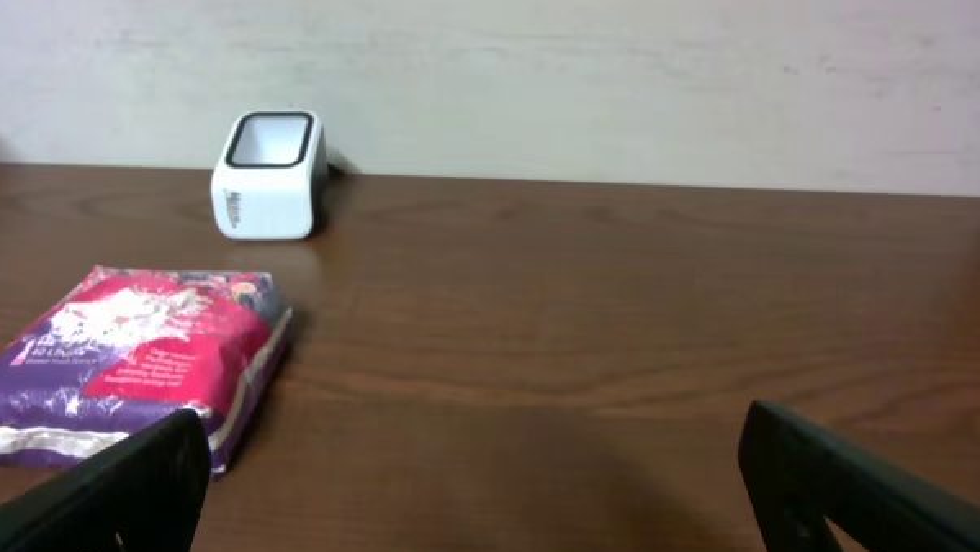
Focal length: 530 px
Prompt: Determine if the end effector, advanced 30 cm along its pointing direction, would still be short of the wipes packet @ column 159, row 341. Yes or no?
Response: no

Prompt: The wipes packet, left or right of the fingertips, and how much? Roughly is fine.
Response: 16 cm left

